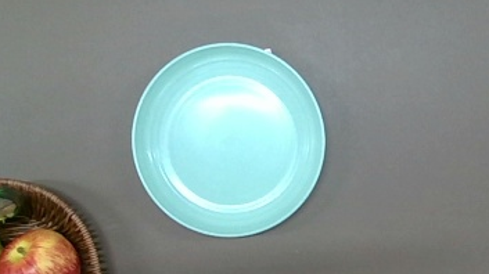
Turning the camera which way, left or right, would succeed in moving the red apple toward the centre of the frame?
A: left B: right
A
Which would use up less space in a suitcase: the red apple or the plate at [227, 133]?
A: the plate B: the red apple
B
